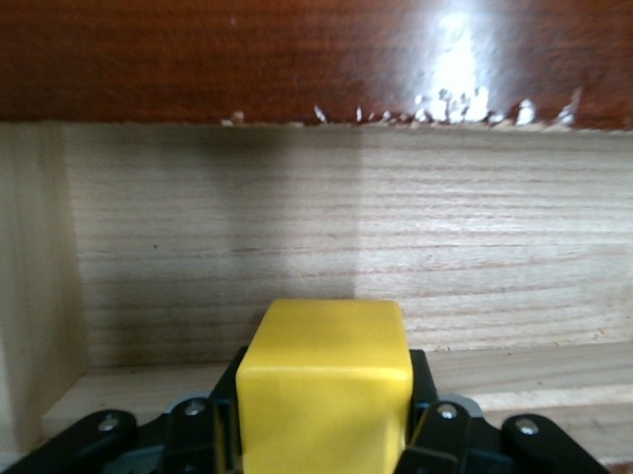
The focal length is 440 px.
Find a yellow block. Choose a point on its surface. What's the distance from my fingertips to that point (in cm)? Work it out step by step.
Where the fingertips would meet: at (335, 372), depth ≈ 16.4 cm
Yellow block: at (324, 380), depth ≈ 12.2 cm
Forward = object depth - fingertip depth = 12.2 - 16.4 = -4.2 cm
Right of the fingertips ≈ 0.0 cm
Down from the fingertips ≈ -1.3 cm
Total distance = √(forward² + right² + down²) = √((-4.2)² + 0.0² + (-1.3)²) = 4.4 cm
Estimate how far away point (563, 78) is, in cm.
12.3
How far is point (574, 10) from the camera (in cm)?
12.2
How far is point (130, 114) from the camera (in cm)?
11.4
